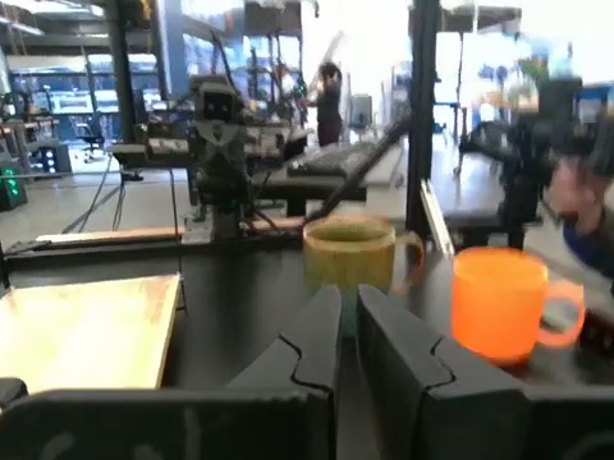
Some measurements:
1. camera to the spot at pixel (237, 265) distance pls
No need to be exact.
Looks like 64 cm.
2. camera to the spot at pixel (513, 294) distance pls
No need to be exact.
Looks like 37 cm.
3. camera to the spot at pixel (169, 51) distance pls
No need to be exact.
Looks like 105 cm.
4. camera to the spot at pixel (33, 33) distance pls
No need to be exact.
Looks like 434 cm.
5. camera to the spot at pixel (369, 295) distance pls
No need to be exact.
Looks like 10 cm.
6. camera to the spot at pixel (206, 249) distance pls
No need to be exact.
Looks like 70 cm.
